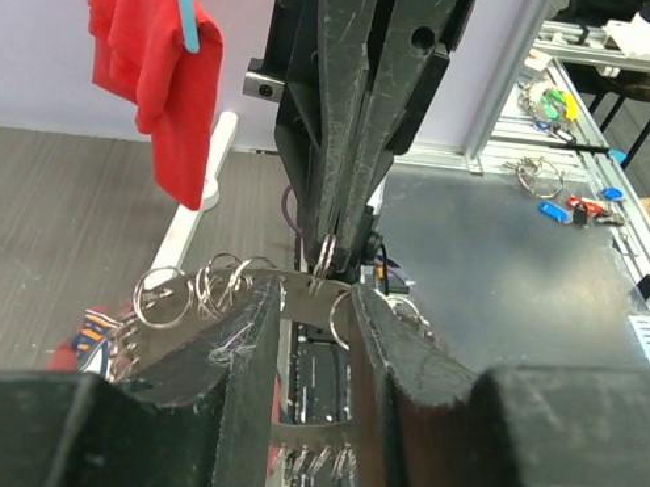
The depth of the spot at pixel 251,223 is 29.1 in.
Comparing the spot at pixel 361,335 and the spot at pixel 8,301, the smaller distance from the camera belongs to the spot at pixel 361,335.
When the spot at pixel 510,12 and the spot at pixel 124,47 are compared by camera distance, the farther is the spot at pixel 510,12.
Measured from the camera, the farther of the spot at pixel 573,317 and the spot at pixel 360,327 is the spot at pixel 573,317.
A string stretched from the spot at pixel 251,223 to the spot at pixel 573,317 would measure 18.3 in.
